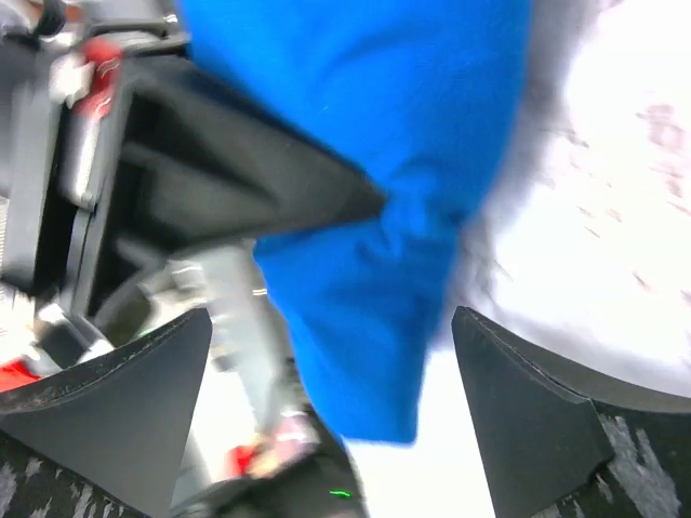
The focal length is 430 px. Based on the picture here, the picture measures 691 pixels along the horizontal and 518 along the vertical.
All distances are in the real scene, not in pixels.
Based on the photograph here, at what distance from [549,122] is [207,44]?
9.9 cm

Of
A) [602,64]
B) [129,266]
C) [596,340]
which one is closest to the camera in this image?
[602,64]

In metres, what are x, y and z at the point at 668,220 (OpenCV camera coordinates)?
(0.078, -0.009, 0.101)

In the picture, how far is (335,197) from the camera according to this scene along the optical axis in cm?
13.4

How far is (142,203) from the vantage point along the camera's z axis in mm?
142

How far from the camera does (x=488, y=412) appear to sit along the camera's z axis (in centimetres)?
11.4

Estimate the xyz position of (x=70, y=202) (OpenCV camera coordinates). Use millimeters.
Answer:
(-87, -18, 133)

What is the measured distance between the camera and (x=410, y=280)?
145 millimetres

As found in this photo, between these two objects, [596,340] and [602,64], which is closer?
[602,64]

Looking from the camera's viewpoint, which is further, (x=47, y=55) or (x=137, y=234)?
(x=137, y=234)

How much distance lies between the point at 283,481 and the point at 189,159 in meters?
0.318

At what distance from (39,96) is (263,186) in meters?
0.064

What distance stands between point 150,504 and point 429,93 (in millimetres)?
127

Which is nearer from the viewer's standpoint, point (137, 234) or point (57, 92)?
point (57, 92)

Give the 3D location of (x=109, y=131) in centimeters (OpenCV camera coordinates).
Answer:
(-6.6, -3.6, 11.9)

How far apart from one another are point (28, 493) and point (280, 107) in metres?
0.105

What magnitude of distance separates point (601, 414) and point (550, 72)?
90 millimetres

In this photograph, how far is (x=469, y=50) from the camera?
11.1 centimetres

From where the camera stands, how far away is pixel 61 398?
0.075 m

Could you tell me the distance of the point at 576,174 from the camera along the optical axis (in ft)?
0.379

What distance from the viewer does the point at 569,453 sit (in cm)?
7.1

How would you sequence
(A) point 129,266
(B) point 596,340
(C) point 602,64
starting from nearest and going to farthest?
(C) point 602,64, (B) point 596,340, (A) point 129,266

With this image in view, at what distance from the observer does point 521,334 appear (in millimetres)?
152
